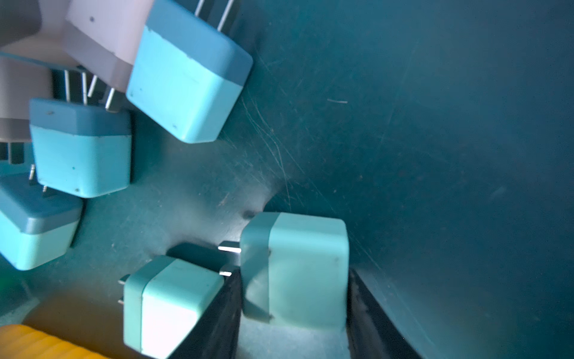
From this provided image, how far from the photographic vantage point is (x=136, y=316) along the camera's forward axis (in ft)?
0.343

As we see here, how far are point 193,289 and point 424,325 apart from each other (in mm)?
115

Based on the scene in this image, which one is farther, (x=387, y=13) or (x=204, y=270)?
(x=204, y=270)

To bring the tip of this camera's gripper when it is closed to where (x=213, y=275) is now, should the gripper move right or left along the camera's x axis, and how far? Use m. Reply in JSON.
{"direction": "left", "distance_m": 0.042}

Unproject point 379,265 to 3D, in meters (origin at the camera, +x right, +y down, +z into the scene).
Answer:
(0.046, 0.044, 0.099)

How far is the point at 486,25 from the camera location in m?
0.078

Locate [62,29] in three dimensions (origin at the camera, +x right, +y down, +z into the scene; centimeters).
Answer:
(-11.1, -6.5, 9.9)

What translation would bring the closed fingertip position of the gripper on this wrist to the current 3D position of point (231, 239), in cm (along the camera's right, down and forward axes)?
(-3.3, -1.4, 2.1)

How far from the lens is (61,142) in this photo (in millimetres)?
101

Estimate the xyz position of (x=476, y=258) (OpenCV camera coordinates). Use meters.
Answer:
(0.084, 0.036, 0.089)

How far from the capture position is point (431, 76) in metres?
0.084

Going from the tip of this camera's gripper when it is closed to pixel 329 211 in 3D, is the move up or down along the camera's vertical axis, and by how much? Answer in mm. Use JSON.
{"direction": "up", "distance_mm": 32}

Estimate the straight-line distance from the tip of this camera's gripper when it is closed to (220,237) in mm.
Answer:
48

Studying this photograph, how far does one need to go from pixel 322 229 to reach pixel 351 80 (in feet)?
0.207

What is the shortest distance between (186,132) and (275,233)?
0.054 metres

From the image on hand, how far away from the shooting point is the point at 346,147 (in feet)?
0.313

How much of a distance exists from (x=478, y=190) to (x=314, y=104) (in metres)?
0.079

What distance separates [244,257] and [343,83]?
0.275 ft

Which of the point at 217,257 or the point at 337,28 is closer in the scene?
the point at 337,28

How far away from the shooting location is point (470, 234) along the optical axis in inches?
3.48

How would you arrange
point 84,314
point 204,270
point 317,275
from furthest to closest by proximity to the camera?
point 84,314 > point 204,270 > point 317,275

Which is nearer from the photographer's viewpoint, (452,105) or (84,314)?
(452,105)

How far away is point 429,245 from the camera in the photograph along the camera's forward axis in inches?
3.64

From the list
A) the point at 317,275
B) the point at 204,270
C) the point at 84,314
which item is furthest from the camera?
the point at 84,314

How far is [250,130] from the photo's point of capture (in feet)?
0.346

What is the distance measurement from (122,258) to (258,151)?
0.406 ft

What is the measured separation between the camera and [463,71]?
0.081m
